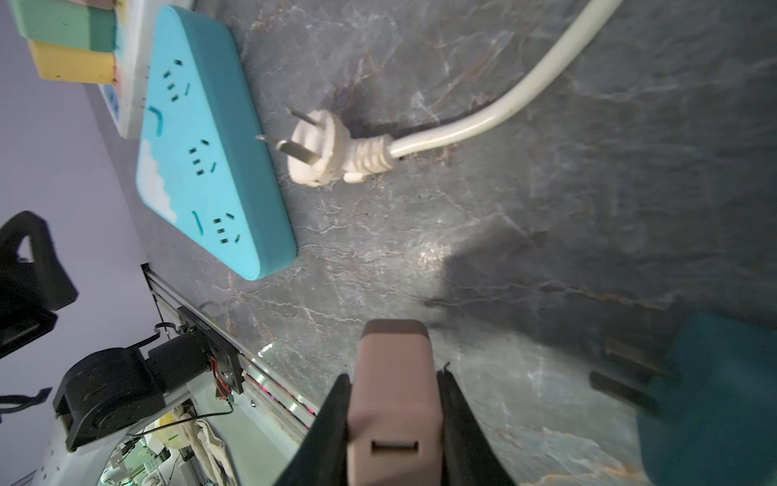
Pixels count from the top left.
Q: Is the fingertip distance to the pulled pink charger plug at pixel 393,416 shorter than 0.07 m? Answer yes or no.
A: Yes.
